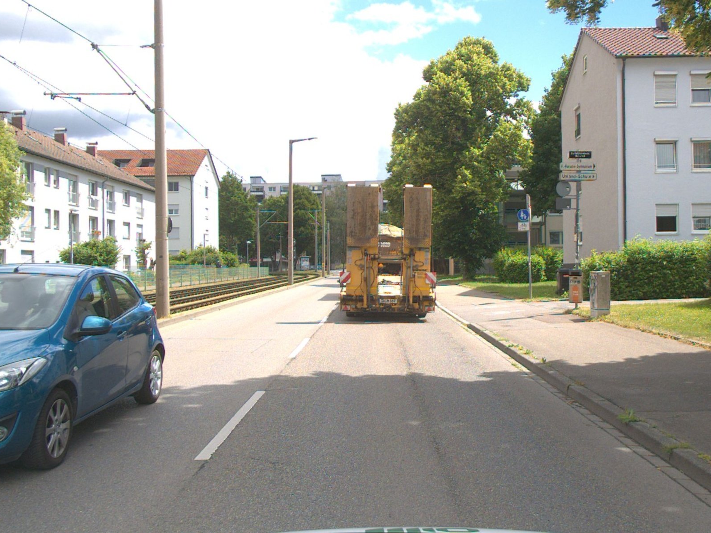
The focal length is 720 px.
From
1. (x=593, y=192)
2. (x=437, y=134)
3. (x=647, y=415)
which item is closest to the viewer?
(x=647, y=415)

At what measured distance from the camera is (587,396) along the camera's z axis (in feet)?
26.3

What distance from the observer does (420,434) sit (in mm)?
6526

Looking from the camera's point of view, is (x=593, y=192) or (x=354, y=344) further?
(x=593, y=192)

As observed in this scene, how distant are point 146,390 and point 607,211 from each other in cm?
2659

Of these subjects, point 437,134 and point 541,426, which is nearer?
point 541,426

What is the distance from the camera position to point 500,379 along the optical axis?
9607mm

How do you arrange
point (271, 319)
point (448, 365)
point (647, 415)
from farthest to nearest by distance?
point (271, 319) > point (448, 365) > point (647, 415)

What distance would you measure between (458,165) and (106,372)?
44.7 meters

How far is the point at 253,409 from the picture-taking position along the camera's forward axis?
7.52 m

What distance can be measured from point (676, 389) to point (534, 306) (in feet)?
49.4

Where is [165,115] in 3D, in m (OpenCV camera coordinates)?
(-5.12, -3.87, 19.53)

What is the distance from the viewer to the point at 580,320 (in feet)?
54.8

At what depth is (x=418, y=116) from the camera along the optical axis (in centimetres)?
5262

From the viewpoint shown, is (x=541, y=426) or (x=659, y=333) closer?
(x=541, y=426)

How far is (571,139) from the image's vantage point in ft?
120

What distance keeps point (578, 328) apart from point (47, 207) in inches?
1711

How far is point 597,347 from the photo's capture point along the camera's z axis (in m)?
11.8

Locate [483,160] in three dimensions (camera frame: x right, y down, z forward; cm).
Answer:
(856, -677, 4770)

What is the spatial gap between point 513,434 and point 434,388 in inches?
90.7

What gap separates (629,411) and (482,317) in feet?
43.9

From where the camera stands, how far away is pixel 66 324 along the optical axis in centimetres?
606

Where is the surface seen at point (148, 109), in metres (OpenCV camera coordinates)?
(-5.56, -4.02, 19.54)
